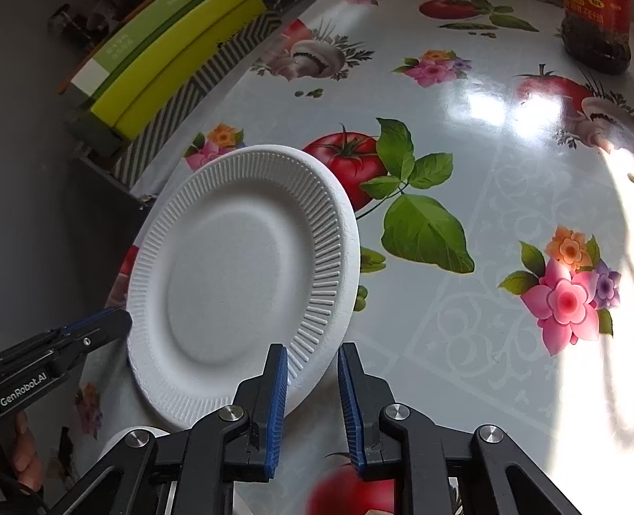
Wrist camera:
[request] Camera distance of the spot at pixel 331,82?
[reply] 225mm
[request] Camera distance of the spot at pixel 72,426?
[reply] 202mm
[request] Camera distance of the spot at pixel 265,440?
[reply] 66mm
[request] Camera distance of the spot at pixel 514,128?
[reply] 140mm
